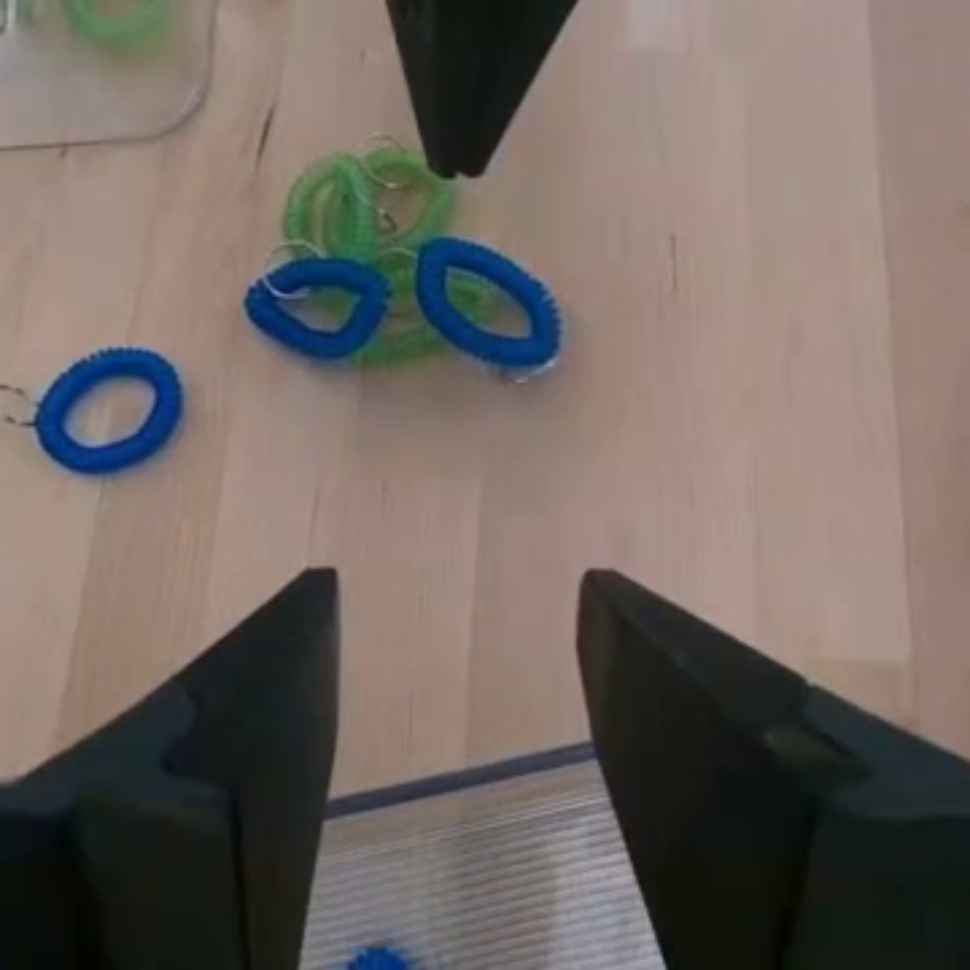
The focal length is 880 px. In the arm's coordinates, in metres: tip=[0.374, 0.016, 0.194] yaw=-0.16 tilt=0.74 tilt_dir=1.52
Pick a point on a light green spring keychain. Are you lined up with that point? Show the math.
Light green spring keychain: pixel (351, 195)
Going straight down, the gripper lands at: (463, 757)
Gap right in the picture ≈ -0.037 m
Gap up in the picture ≈ 0.208 m
Picture right, in the arm's axes = (cos(yaw), sin(yaw)) = (cos(-0.16), sin(-0.16)) = (0.987, -0.159)
Picture up, in the arm's axes = (-sin(yaw), cos(yaw)) = (0.159, 0.987)
Move = gap right × picture right + gap up × picture up = -0.037 × (0.987, -0.159) + 0.208 × (0.159, 0.987) = (-0.003, 0.211) m
Target = tip + move = (0.374, 0.016) + (-0.003, 0.211) = (0.371, 0.227) m
Distance to move = √((-0.003)² + 0.211²) = 0.211 m
Lined up (within 0.02 m)? 0.211 ≥ 0.02, so no
